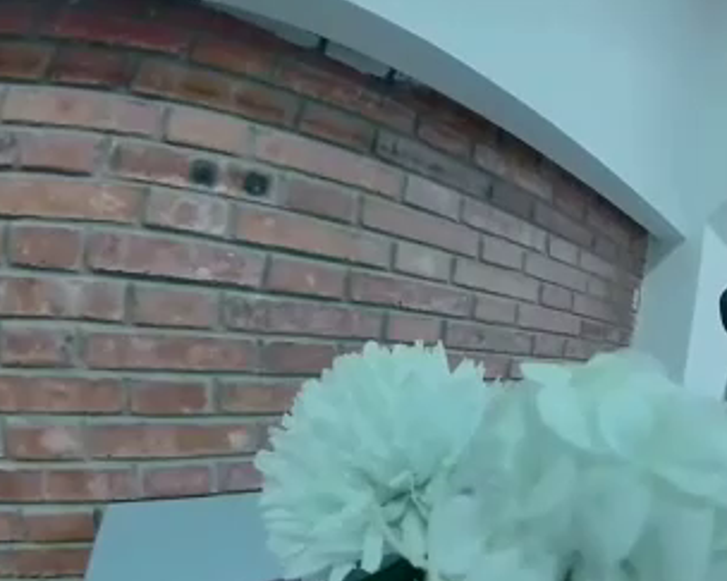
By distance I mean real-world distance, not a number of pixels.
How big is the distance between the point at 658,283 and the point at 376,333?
2.948 ft

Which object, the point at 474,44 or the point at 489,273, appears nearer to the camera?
the point at 474,44

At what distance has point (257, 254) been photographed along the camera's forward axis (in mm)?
557

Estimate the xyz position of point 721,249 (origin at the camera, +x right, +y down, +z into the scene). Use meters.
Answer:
(1.120, -0.208, 0.812)

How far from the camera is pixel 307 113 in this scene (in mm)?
579

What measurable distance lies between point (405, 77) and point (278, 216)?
0.325 m

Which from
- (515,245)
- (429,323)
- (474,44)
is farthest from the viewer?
(515,245)

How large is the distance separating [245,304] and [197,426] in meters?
0.182

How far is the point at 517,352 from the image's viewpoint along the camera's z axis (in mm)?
730

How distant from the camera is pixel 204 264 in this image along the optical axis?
1.745 ft

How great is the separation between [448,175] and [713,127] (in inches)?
36.07

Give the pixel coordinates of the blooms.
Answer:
[563,498]

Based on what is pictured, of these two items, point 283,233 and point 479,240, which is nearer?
point 283,233

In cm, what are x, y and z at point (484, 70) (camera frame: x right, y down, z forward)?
(15.8, -35.1, 52.6)

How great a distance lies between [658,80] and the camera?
0.729m

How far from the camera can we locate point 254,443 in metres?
0.543

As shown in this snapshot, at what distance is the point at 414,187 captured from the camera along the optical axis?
643mm

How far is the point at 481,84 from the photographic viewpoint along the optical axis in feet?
1.795
